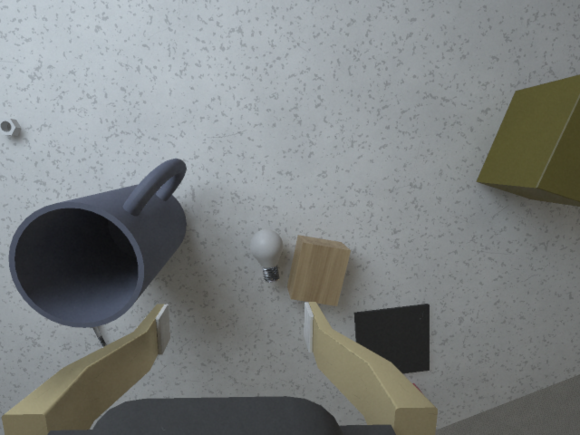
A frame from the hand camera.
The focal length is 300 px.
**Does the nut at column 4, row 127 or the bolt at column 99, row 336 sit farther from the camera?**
bolt

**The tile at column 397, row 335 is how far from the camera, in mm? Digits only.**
302

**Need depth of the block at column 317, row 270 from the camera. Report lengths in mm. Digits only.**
254

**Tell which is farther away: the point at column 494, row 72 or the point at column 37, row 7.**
point at column 494, row 72

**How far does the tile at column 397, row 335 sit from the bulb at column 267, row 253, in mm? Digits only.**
159

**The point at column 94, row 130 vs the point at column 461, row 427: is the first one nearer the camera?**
yes

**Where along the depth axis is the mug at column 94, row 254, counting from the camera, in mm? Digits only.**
213

